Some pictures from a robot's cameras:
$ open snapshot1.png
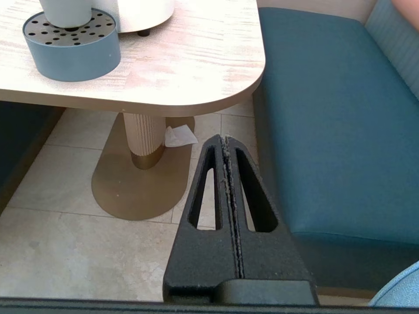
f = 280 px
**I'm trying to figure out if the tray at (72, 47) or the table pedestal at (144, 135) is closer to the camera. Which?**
tray

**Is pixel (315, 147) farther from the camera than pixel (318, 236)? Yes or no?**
yes

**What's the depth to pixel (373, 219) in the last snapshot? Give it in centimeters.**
62.2

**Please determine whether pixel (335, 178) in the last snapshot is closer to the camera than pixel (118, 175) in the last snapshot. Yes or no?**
yes

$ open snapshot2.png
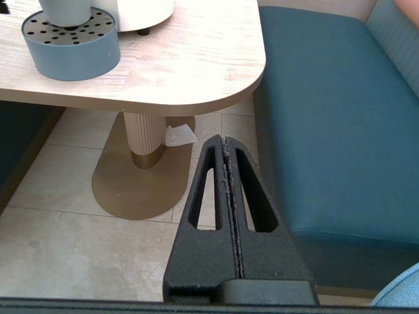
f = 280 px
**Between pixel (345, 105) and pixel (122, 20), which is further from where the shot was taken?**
pixel (345, 105)

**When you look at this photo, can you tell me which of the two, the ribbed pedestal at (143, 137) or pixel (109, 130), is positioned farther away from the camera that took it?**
pixel (109, 130)

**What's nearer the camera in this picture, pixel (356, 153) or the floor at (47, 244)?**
pixel (356, 153)

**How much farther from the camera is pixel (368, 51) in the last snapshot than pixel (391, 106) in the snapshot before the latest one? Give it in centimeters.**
21.1

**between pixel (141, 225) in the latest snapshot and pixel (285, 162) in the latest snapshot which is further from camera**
pixel (141, 225) in the latest snapshot

